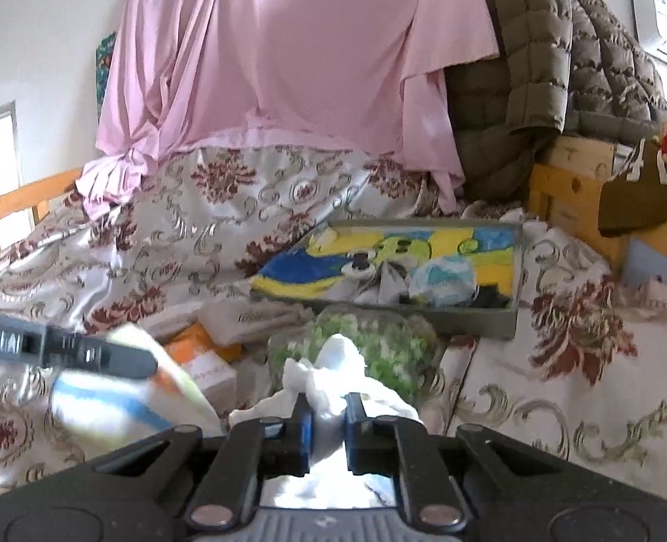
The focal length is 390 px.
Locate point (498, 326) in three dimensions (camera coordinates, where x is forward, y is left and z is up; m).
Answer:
(0.383, -0.175, -0.055)

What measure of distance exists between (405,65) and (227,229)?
571 millimetres

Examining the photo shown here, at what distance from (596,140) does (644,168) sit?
196 mm

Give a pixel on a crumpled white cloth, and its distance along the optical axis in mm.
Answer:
[333,369], 127 mm

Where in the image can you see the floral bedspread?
(585,406)

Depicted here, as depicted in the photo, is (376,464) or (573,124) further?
(573,124)

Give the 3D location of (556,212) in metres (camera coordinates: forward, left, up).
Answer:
(0.646, -0.420, 0.119)

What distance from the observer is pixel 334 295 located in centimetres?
51.0

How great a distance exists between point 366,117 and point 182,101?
1.807 feet

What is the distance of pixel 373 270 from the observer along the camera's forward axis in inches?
22.78

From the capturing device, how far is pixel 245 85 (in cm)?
103.5

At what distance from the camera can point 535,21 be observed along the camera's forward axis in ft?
1.898

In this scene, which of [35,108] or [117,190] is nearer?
[117,190]

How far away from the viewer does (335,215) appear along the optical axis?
72.0 centimetres

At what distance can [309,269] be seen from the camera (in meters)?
0.619

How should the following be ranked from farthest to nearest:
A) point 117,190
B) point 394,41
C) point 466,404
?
1. point 394,41
2. point 117,190
3. point 466,404

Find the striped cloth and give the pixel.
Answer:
[113,406]

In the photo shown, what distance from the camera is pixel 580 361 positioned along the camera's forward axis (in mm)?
294

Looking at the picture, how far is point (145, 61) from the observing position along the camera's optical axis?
104.1 centimetres

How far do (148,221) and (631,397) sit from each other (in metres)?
0.785

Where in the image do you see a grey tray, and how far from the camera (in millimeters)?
(501, 322), 381 millimeters
